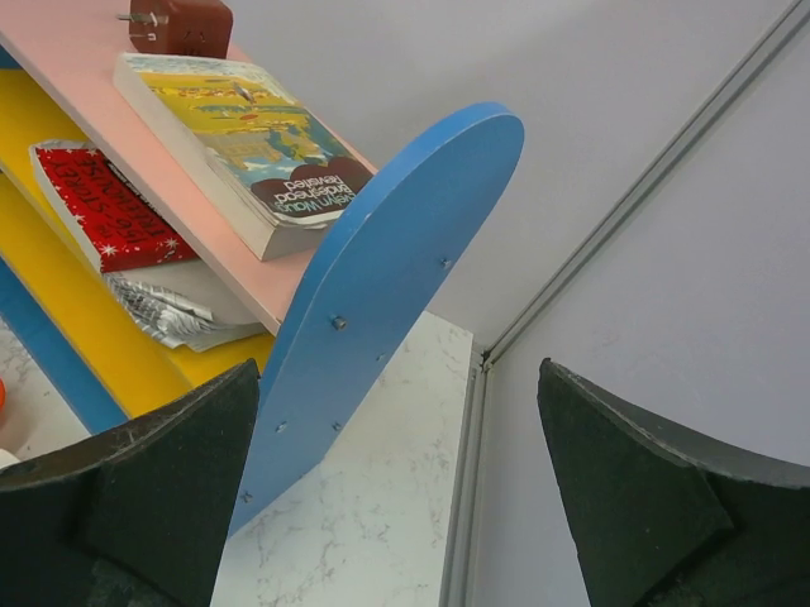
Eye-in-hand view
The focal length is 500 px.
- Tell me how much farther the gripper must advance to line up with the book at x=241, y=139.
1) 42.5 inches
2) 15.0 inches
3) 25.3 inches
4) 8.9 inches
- 4) 8.9 inches
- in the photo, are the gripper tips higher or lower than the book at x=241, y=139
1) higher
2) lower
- 2) lower
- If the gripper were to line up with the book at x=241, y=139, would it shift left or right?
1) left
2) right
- 1) left
